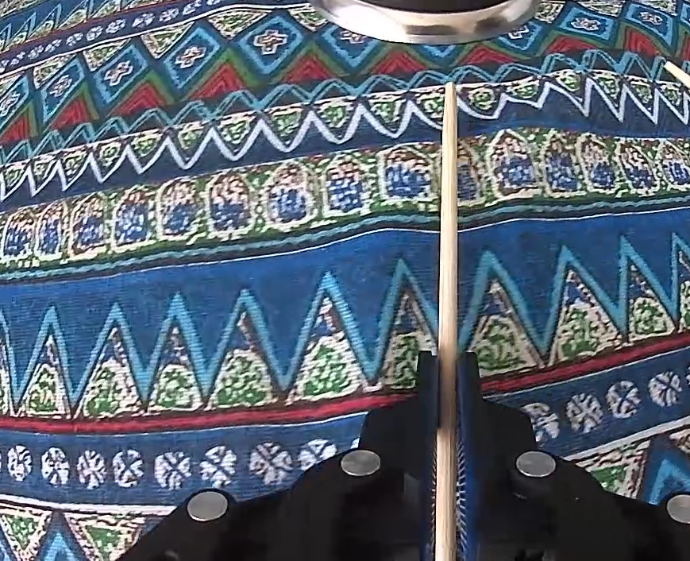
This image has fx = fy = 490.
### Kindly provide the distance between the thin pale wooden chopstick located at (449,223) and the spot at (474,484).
8.2 cm

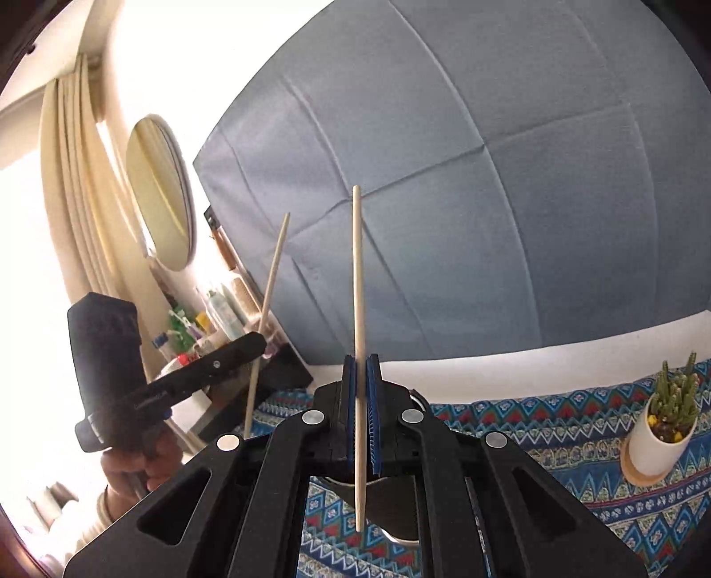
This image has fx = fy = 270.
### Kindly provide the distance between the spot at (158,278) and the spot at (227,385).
71.5 cm

